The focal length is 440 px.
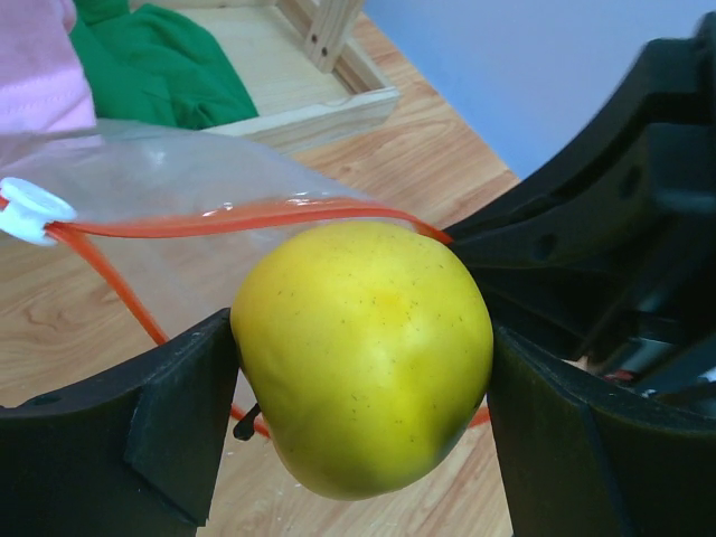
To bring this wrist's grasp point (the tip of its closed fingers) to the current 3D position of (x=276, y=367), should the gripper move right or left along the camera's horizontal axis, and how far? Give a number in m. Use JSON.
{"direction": "left", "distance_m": 0.020}

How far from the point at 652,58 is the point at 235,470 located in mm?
319

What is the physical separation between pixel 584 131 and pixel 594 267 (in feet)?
0.132

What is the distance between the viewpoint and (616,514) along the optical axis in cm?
6.9

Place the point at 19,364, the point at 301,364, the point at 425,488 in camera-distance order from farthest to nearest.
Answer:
the point at 425,488, the point at 19,364, the point at 301,364

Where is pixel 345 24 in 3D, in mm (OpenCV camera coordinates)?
(-23, -290, 506)

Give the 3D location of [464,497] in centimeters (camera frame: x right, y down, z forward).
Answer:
(8.5, 19.1, 36.9)

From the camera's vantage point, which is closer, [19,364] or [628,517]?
[628,517]

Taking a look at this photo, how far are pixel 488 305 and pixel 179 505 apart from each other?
0.416 feet

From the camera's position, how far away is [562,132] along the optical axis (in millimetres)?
626

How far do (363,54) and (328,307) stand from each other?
20.21 inches

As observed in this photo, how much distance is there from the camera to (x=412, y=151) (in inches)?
22.29

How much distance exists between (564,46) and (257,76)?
0.404 m

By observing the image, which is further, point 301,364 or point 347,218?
point 347,218

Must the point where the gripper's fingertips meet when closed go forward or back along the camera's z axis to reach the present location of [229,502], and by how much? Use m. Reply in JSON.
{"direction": "forward", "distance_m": 0.144}

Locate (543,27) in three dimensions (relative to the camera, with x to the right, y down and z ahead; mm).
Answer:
(241, -331, 583)

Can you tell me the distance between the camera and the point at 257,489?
0.304 metres

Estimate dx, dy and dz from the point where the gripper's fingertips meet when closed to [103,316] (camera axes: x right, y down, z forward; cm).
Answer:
(-18.9, 1.3, 16.5)

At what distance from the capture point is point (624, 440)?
0.066 m

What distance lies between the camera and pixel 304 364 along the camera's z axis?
0.098m

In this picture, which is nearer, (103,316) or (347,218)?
(347,218)

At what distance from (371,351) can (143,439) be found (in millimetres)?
48

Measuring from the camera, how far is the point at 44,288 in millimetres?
306

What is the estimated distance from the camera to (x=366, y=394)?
3.80 inches

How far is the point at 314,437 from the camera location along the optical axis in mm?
100

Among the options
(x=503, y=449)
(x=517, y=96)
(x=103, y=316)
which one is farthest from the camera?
(x=517, y=96)

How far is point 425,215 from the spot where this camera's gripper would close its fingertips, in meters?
0.387
